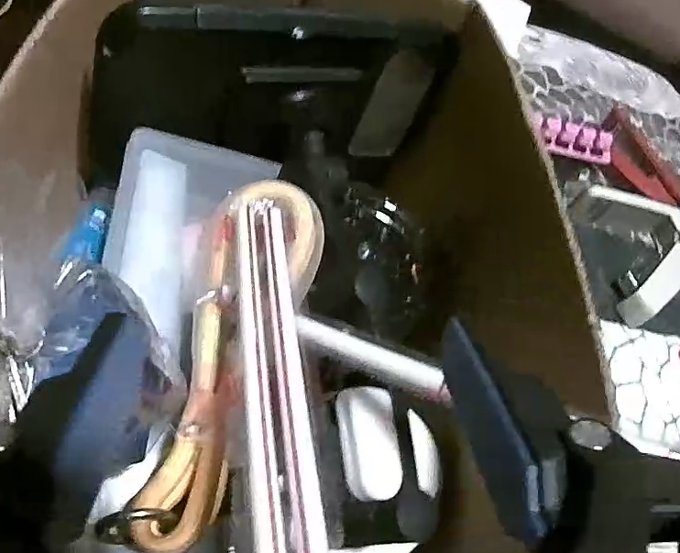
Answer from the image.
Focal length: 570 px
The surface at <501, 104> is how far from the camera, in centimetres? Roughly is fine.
24 cm
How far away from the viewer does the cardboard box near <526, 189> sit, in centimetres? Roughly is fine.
22 cm
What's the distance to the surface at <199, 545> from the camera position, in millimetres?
155 mm
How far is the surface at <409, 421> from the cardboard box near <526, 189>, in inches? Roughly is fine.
4 in
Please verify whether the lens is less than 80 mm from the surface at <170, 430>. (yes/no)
No
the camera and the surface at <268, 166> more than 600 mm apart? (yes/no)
No
